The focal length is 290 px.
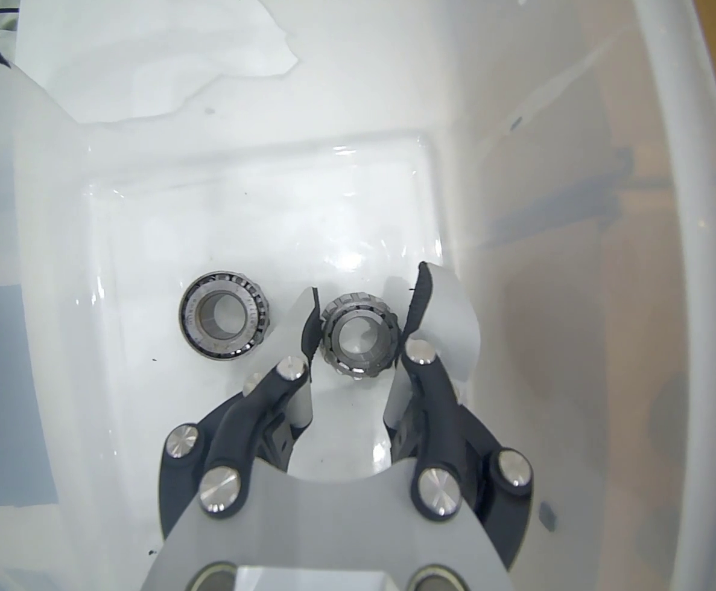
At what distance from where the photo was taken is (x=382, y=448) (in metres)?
0.138

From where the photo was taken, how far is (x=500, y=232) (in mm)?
116

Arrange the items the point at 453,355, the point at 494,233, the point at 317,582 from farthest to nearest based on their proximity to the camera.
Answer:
the point at 494,233, the point at 453,355, the point at 317,582

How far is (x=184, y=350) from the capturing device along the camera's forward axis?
0.424 feet

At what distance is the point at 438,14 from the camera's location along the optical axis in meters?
0.131

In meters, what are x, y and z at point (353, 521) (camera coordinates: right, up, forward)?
(-0.001, -0.043, 0.053)

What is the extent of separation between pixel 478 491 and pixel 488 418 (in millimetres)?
68

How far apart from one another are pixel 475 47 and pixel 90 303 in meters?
0.219

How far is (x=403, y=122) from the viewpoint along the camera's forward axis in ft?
0.427

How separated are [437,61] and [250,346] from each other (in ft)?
0.514

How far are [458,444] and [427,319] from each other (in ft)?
0.131

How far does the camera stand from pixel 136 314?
0.417 feet

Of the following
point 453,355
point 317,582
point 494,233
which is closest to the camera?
point 317,582

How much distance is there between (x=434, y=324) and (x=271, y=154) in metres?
0.104

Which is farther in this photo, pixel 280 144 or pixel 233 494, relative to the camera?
pixel 280 144

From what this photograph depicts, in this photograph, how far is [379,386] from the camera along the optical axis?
0.448 ft

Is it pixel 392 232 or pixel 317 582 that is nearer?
pixel 317 582

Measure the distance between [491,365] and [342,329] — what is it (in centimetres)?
6.6

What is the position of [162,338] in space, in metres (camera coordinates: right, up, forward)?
(-0.092, -0.020, 0.128)

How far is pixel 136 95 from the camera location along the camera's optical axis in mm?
124

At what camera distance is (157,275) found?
0.127 m

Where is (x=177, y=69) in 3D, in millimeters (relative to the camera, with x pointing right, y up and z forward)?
(-86, 108, 125)

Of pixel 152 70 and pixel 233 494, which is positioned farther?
pixel 152 70
